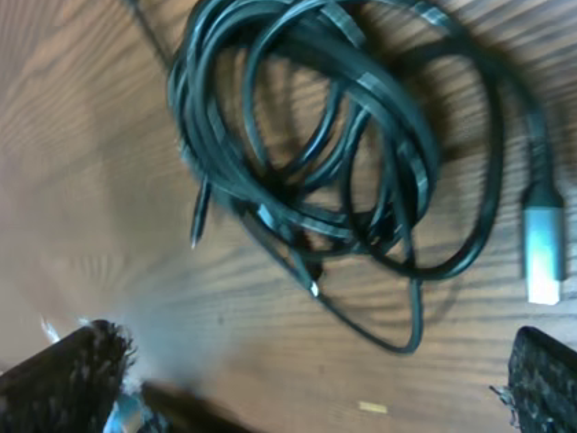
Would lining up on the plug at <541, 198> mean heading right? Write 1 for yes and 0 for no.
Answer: 1
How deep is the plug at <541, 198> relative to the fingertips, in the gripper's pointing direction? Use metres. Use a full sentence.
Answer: Along where the gripper points, the separation between its tips and the plug at <541, 198> is 0.026 metres.
